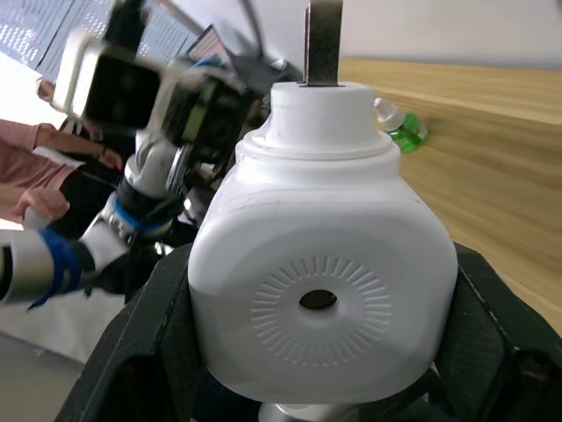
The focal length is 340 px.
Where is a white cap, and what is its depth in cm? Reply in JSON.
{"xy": [391, 116], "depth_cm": 37.9}
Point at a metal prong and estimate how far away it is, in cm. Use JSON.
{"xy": [322, 15], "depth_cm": 6.9}
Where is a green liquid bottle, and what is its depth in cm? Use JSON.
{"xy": [407, 129], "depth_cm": 39.8}
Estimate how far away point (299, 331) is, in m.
0.078
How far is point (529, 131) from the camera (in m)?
0.315
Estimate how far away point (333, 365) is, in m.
0.080
